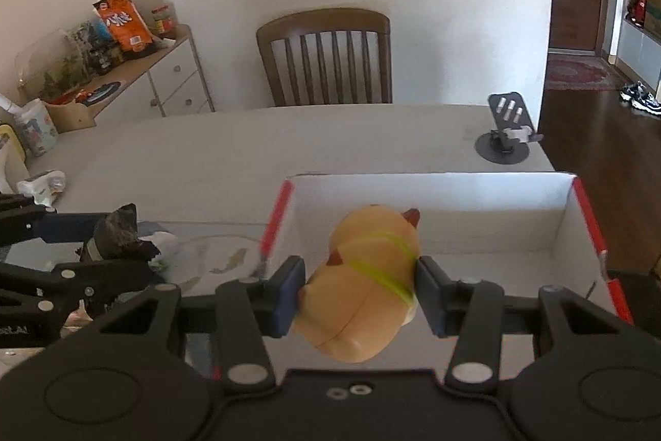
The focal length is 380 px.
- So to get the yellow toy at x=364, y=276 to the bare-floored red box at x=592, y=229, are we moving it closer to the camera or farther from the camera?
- farther
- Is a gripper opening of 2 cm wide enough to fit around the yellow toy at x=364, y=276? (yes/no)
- no
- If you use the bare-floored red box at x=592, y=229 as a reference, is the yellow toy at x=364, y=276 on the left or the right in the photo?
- left
